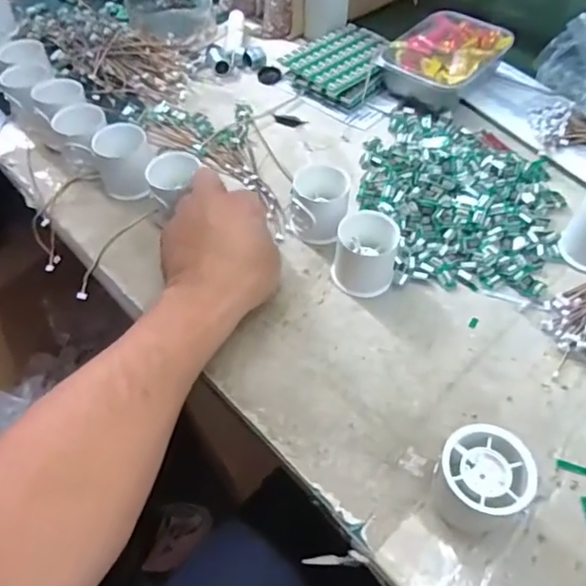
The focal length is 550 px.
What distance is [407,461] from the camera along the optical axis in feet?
1.273

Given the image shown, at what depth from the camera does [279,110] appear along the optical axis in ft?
2.056

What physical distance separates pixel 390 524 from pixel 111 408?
0.198 metres

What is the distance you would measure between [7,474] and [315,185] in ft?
1.079

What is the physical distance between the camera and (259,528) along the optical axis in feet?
1.591

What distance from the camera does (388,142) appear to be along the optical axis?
58.3cm

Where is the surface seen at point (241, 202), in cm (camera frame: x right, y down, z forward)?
(-4.0, -7.1, 42.8)

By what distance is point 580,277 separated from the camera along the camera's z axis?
0.481m

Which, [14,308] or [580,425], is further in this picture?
[14,308]

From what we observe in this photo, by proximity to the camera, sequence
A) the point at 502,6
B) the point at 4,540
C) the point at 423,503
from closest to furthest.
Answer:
the point at 4,540 < the point at 423,503 < the point at 502,6

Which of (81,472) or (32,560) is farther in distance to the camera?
(81,472)

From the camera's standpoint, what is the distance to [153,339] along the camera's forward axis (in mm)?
364

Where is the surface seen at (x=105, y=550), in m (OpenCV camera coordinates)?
(-0.108, 0.147, 0.313)

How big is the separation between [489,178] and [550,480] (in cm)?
28.6

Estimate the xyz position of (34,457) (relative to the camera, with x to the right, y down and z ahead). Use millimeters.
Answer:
(-140, 89, 296)

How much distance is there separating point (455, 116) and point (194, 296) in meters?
0.398

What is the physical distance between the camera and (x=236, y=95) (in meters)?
0.647

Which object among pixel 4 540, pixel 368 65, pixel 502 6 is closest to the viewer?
pixel 4 540

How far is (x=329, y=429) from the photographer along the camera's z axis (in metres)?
0.402

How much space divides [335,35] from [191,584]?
24.40 inches

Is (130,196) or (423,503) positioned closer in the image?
(423,503)

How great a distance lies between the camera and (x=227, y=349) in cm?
44.4

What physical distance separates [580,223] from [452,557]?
1.002ft
